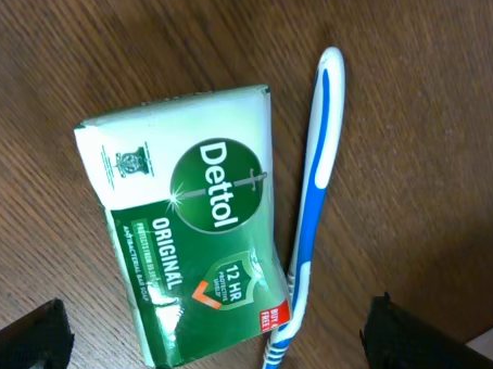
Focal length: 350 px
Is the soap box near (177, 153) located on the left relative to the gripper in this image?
Yes.
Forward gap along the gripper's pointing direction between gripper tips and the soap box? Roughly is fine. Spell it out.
Twenty millimetres.
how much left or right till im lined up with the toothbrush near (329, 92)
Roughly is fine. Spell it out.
Thirty-nine millimetres to the right.
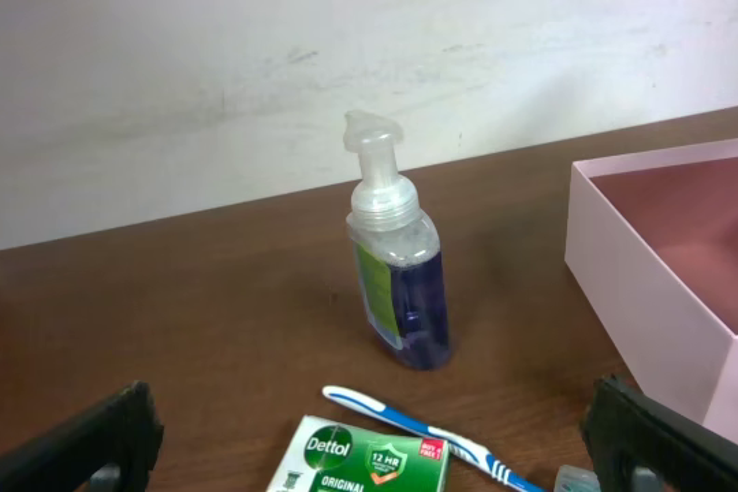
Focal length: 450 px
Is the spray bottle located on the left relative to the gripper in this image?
No.
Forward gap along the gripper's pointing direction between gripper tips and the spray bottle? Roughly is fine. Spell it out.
One hundred sixty-six millimetres.
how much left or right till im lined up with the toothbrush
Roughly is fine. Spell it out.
Twenty millimetres to the left.
